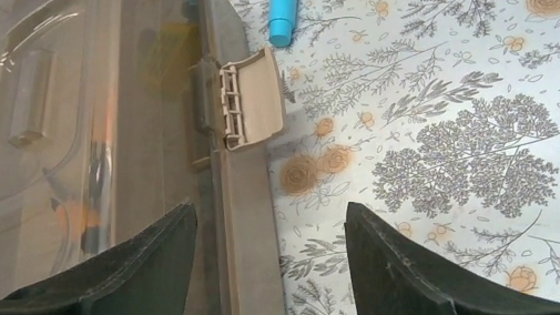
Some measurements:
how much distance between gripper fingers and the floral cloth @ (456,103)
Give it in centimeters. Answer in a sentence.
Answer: The straight-line distance between the gripper tips and the floral cloth @ (456,103) is 29.9 centimeters.
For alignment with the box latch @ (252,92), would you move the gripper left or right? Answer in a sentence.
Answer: With respect to the fingers, the box latch @ (252,92) is located on the left.
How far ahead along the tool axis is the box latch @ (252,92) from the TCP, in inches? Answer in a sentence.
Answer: For the fingertips to be even with the box latch @ (252,92), the arm must advance 8.4 inches.
